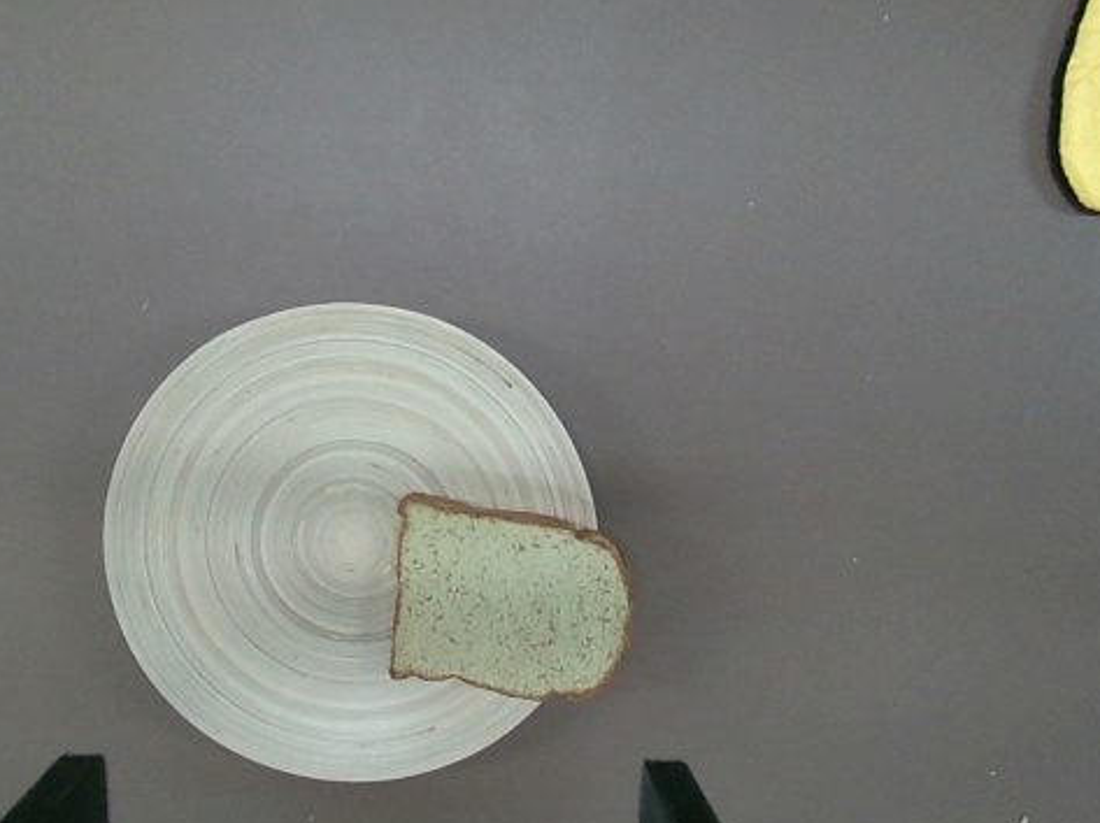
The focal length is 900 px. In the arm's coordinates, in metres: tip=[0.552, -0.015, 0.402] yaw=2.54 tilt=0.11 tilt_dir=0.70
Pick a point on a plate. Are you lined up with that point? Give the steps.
Plate: pixel (270, 461)
Going straight down, the gripper lands at: (437, 417)
Offset right in the image: about -0.103 m
Offset up in the image: about -0.027 m
Image right, in the arm's axes = (cos(yaw), sin(yaw)) = (cos(2.54), sin(2.54)) = (-0.824, 0.566)
Image up, in the arm's axes = (-sin(yaw), cos(yaw)) = (-0.566, -0.824)
Move = offset right * image right + offset up * image up = -0.103 * (-0.824, 0.566) + (-0.027) * (-0.566, -0.824) = (0.100, -0.036) m
Target = tip + move = (0.552, -0.015) + (0.100, -0.036) = (0.652, -0.051) m
Distance to move = sqrt(0.100^2 + (-0.036)^2) = 0.106 m
Lined up (within 0.02 m)? 0.106 >= 0.02, so no
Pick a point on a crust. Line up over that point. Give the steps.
Crust: pixel (415, 498)
Going straight down, the gripper lands at: (437, 417)
Offset right in the image: about -0.013 m
Offset up in the image: about -0.049 m
Image right, in the arm's axes = (cos(yaw), sin(yaw)) = (cos(2.54), sin(2.54)) = (-0.824, 0.566)
Image up, in the arm's axes = (-sin(yaw), cos(yaw)) = (-0.566, -0.824)
Move = offset right * image right + offset up * image up = -0.013 * (-0.824, 0.566) + (-0.049) * (-0.566, -0.824) = (0.038, 0.033) m
Target = tip + move = (0.552, -0.015) + (0.038, 0.033) = (0.590, 0.018) m
Distance to move = sqrt(0.038^2 + 0.033^2) = 0.050 m
Lined up to begin with (within 0.02 m)? 0.050 >= 0.02, so no
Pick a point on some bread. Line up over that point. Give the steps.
Bread: pixel (512, 600)
Going straight down, the gripper lands at: (437, 417)
Offset right in the image: about 0.044 m
Offset up in the image: about -0.105 m
Image right, in the arm's axes = (cos(yaw), sin(yaw)) = (cos(2.54), sin(2.54)) = (-0.824, 0.566)
Image up, in the arm's axes = (-sin(yaw), cos(yaw)) = (-0.566, -0.824)
Move = offset right * image right + offset up * image up = 0.044 * (-0.824, 0.566) + (-0.105) * (-0.566, -0.824) = (0.023, 0.111) m
Target = tip + move = (0.552, -0.015) + (0.023, 0.111) = (0.575, 0.096) m
Distance to move = sqrt(0.023^2 + 0.111^2) = 0.113 m
Lined up to begin with (within 0.02 m)? 0.113 >= 0.02, so no
